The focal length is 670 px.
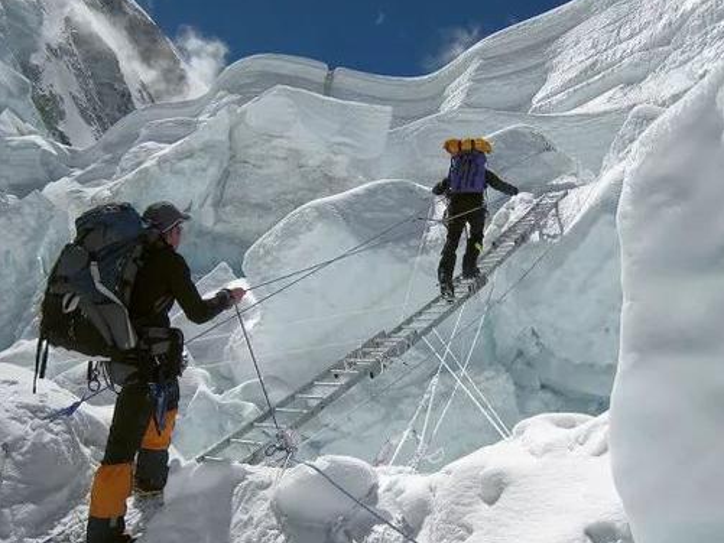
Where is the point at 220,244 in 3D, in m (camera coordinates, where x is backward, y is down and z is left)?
(-15.74, -0.62, 3.31)

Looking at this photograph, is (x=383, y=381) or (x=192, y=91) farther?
(x=192, y=91)

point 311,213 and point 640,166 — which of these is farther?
point 311,213

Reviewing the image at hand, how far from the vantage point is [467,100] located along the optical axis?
59.0 feet

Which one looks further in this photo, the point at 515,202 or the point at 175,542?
the point at 515,202

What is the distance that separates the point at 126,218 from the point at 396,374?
6027 millimetres

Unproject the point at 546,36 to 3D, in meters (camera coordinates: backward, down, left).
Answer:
(-17.92, -6.22, -4.91)

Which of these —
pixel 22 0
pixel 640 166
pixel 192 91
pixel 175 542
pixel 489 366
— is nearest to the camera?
pixel 640 166

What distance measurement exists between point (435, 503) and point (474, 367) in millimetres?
5820

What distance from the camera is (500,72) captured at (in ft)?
59.7

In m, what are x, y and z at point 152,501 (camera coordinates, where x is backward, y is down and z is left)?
(-2.75, 0.95, 0.86)

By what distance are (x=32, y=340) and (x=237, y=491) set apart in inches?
415

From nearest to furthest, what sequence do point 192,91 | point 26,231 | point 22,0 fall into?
point 26,231 → point 22,0 → point 192,91

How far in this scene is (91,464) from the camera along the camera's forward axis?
3.08 metres

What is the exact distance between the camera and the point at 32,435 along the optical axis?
2931 mm

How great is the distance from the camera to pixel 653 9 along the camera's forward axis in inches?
594

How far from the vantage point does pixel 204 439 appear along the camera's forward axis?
789cm

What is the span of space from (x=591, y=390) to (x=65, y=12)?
160 feet

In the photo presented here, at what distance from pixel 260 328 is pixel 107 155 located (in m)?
14.4

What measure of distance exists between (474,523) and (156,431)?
1.34 m

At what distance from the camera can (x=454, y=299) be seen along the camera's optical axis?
237 inches

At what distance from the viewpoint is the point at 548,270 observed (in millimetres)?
7464

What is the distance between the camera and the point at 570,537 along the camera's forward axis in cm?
198
